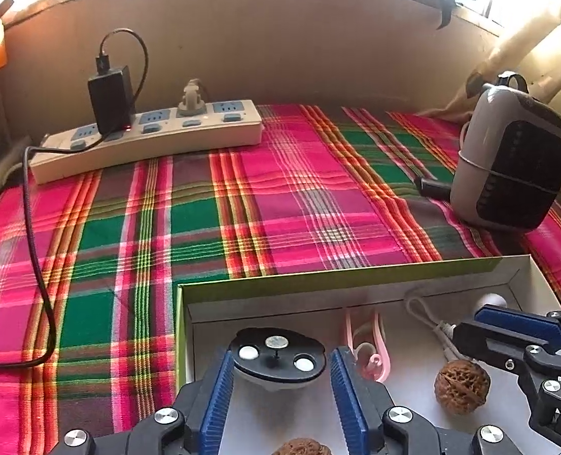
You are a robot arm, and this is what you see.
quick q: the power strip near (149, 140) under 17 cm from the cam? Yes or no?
No.

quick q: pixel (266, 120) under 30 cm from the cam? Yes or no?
No.

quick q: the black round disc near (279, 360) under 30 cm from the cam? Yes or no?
Yes.

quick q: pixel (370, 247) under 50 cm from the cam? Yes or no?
Yes.

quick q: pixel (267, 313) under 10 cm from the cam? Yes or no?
No.

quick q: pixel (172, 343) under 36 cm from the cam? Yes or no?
Yes.

